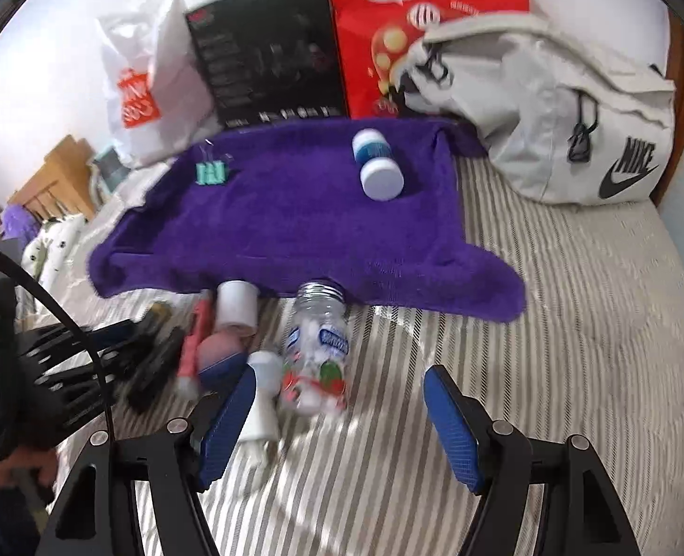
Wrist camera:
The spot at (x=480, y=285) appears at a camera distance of 6.3 inches.
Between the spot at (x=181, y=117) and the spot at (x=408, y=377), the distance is 18.5 inches.
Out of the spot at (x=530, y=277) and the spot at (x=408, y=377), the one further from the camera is the spot at (x=530, y=277).
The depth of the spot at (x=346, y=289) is 7.2 inches.
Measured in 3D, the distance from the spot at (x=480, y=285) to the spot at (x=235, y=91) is 16.6 inches.
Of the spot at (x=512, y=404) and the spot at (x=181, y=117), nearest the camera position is the spot at (x=512, y=404).
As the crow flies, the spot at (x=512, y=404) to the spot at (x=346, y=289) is 5.1 inches.
